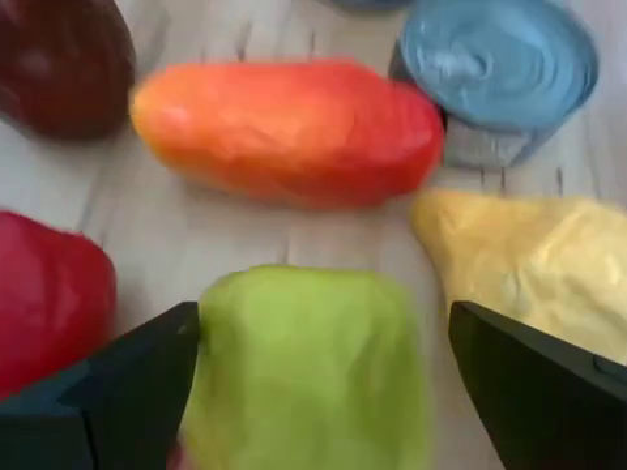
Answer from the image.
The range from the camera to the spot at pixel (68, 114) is 17 centimeters.
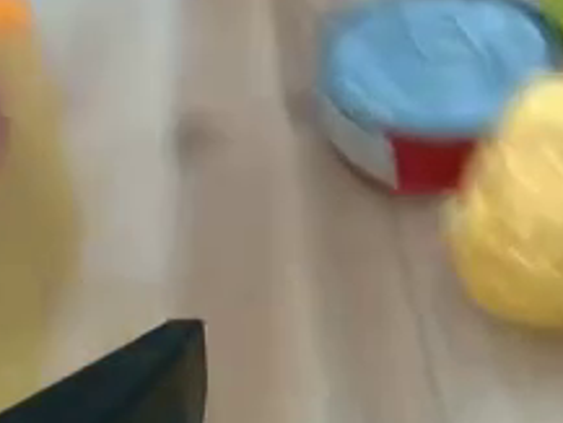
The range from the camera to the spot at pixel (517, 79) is 27 centimeters.
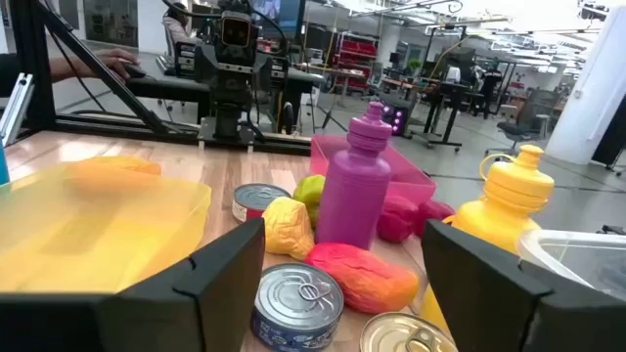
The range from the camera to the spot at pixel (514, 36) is 499 centimeters.
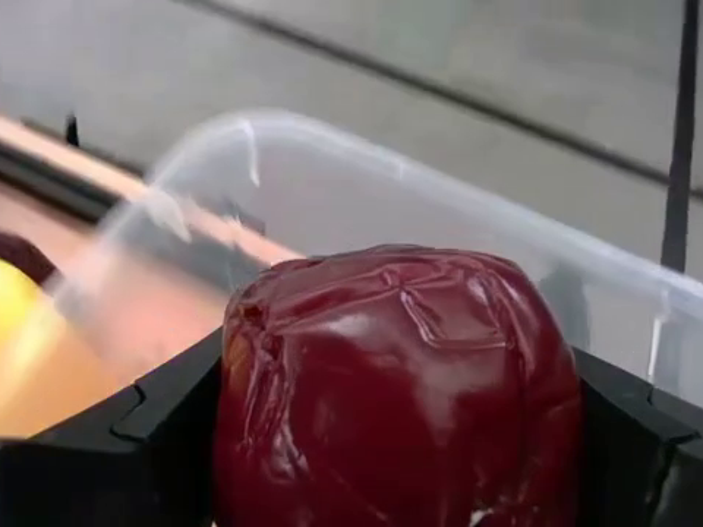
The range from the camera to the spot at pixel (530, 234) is 35 centimeters.
